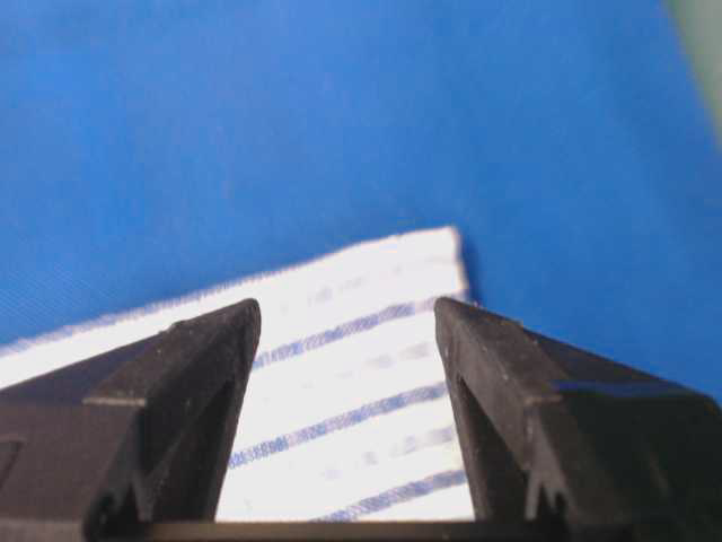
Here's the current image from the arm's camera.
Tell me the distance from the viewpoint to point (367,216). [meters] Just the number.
0.248
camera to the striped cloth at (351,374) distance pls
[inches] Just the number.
9.1
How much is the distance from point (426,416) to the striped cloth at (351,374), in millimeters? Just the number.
27
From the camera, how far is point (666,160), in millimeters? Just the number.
264
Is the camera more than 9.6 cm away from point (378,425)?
yes
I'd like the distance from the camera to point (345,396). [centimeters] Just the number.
22.9
